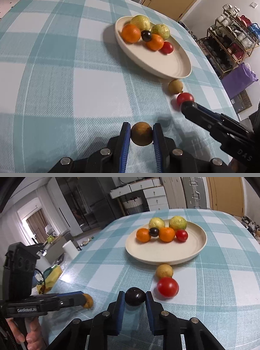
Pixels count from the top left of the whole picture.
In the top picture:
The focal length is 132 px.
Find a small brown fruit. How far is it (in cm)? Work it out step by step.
Position in the image: (142, 133)
Edge pixels: (141, 121), (141, 146)
Size in the image = 146 - 121 = 25 px
Actual size ≈ 2.4 cm
Depth = focal length × actual size / size in the image = 132 × 2.4 / 25 = 12.7 cm
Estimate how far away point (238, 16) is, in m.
1.12
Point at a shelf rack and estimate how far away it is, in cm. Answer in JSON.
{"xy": [231, 44], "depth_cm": 132.0}
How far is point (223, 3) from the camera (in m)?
1.54
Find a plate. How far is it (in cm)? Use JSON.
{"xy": [167, 65], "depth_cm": 27.7}
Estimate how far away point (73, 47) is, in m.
0.18
